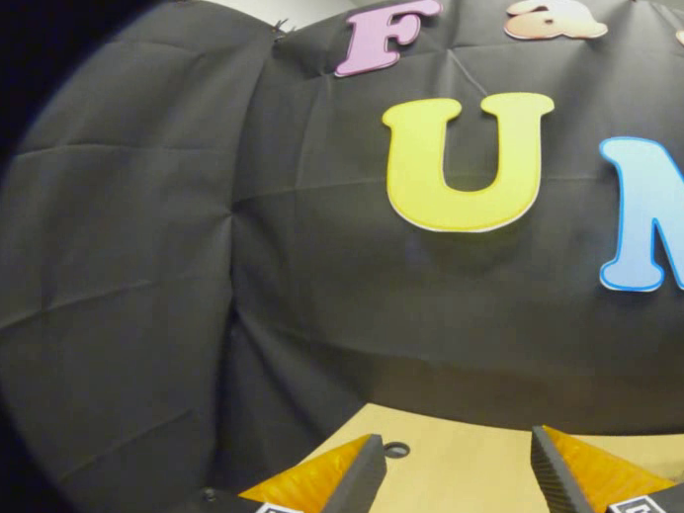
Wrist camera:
Query: depth from camera for point (527, 312)
In inches, please.
Result: 18.7
Query: Figure out whether point (578, 347) or point (314, 344) is nearer the camera.
Result: point (578, 347)
Query: Roughly how far is point (333, 485) from point (314, 344) in the actual scene, in inches?
Result: 27.0
Query: Looking at this photo, is point (333, 265) or point (333, 485) farther from where the picture was taken?
Result: point (333, 265)
Query: Does point (571, 336) lie farther from the camera than point (297, 502)?
Result: yes
Query: For the log: distance between point (333, 265) and point (578, 347), in inches?
Result: 21.2
Query: how far between point (297, 502) and point (527, 312)
In inches, please.
Result: 20.8
